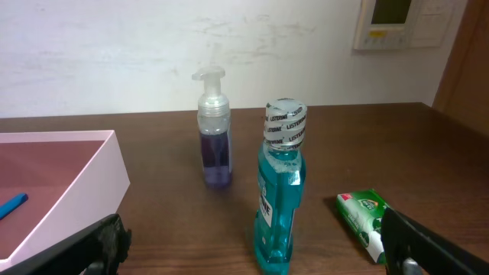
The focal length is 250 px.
Q1. right of the claw: the blue mouthwash bottle at (280, 160)? Reply YES or NO.
A1. YES

Q2. How much further along its pointing direction must the tool tip go to reach the level of the blue mouthwash bottle at (280, 160), in cm? Just the number.
A2. 9.4

Q3. Project the fingertip-to-green packet vector onto the approach axis: how long is it, in cm? Just the number.
A3. 16.2

